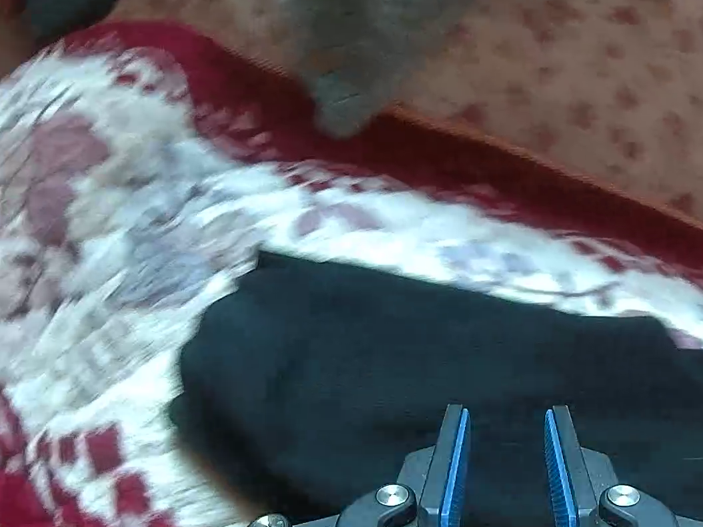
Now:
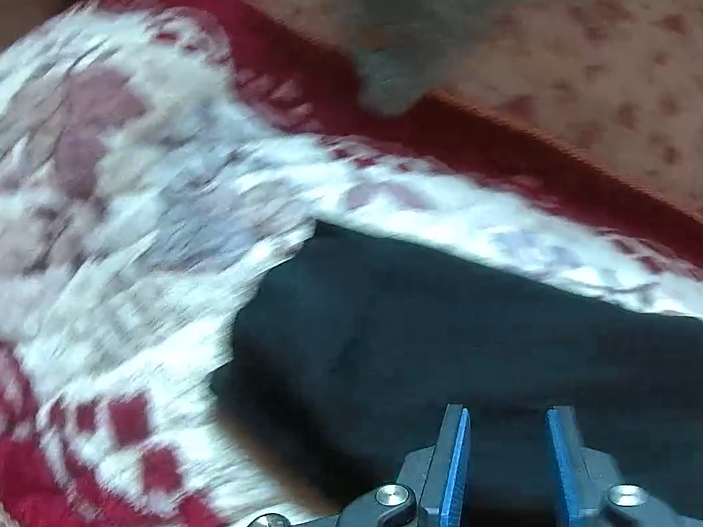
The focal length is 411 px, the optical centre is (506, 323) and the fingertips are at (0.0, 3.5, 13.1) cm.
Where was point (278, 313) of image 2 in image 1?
[223, 345]
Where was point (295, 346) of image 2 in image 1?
[242, 376]
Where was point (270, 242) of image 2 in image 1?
[225, 274]
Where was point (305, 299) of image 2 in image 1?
[249, 329]
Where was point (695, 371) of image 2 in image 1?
[656, 372]
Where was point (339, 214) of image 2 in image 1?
[285, 242]
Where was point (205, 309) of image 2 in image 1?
[168, 343]
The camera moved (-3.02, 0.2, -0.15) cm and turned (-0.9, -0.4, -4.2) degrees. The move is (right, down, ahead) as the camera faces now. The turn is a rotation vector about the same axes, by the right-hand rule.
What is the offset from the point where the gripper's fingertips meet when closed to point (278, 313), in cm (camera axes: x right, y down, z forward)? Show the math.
Same point in image 1: (223, 345)
Lens distortion: too large to triangulate
Estimated depth ≈ 14.2 cm
Right of the camera ≈ -8.9 cm
Down from the camera ≈ -0.4 cm
Offset = (right, down, depth) − fingertips = (-8.9, -0.4, 14.2) − (0.0, 3.5, 13.1) = (-8.9, -3.9, 1.1) cm
Would the fingertips close on that exact spot? no
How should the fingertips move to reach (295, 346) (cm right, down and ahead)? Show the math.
Same point in image 1: (242, 376)
Lens distortion: too large to triangulate
Estimated depth ≈ 13.7 cm
Right of the camera ≈ -7.8 cm
Down from the camera ≈ 0.9 cm
Offset = (right, down, depth) − fingertips = (-7.8, 0.9, 13.7) − (0.0, 3.5, 13.1) = (-7.8, -2.6, 0.6) cm
Would the fingertips close on that exact spot? no
